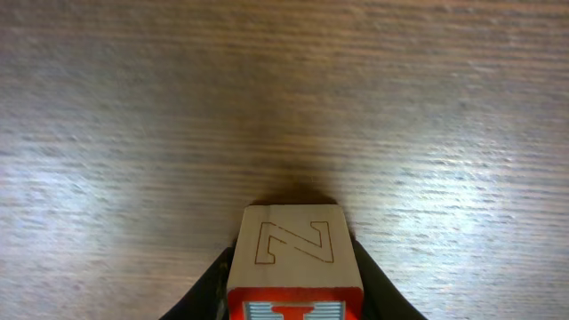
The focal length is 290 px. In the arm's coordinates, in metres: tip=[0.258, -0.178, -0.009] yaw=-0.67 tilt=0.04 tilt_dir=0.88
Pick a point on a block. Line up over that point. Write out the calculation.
Block: at (295, 280)
Going straight down, the gripper lands at: (282, 256)
Gap right in the picture ≈ 0.004 m
Gap up in the picture ≈ 0.020 m, ignoring height (the point only appears below the landing spot because of the viewpoint)
Picture right, in the arm's axes = (cos(yaw), sin(yaw)) = (cos(-0.67), sin(-0.67)) = (0.784, -0.621)
Picture up, in the arm's axes = (-sin(yaw), cos(yaw)) = (0.621, 0.784)
Move = gap right × picture right + gap up × picture up = 0.004 × (0.784, -0.621) + 0.020 × (0.621, 0.784) = (0.016, 0.013) m
Goal = tip + move = (0.258, -0.178) + (0.016, 0.013) = (0.274, -0.165) m
Distance to move = √(0.016² + 0.013²) = 0.021 m
Lined up before the move (within 0.02 m)? 0.021 ≥ 0.02, so no
